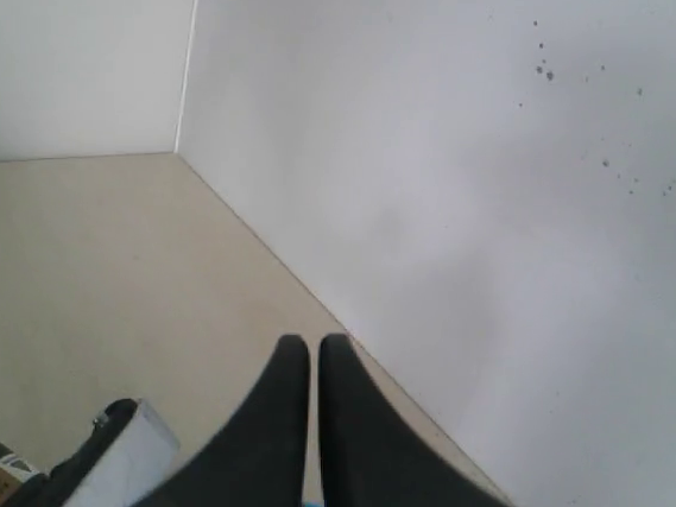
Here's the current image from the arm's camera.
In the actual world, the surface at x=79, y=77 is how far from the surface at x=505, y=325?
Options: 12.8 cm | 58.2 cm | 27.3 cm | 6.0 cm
58.2 cm
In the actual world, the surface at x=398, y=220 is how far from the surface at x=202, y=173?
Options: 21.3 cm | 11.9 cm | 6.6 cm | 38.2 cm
38.2 cm
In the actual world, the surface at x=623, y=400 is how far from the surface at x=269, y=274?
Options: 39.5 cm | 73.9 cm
39.5 cm
